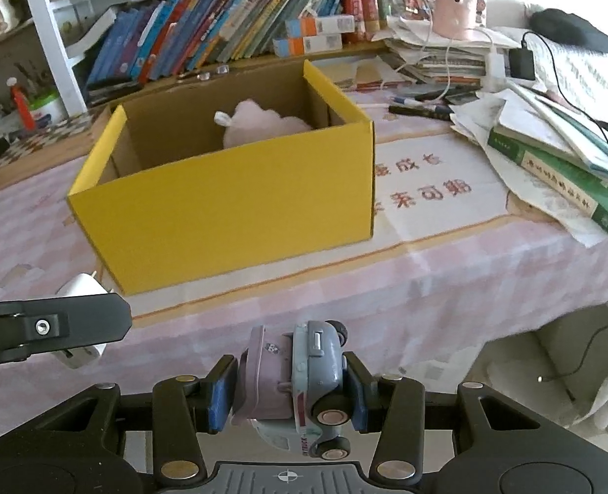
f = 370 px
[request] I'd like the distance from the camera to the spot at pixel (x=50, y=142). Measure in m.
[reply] The camera is 0.552 m from the spot at pixel (x=50, y=142).
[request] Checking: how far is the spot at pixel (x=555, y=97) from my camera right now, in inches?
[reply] Estimated at 19.6 in.
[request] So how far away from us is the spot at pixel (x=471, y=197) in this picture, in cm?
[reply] It's roughly 37.0 cm from the lens.
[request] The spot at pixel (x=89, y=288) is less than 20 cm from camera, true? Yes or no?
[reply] Yes.
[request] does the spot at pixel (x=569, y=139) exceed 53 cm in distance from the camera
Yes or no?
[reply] No.
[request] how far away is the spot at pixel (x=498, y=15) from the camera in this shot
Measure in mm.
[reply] Its depth is about 948 mm.
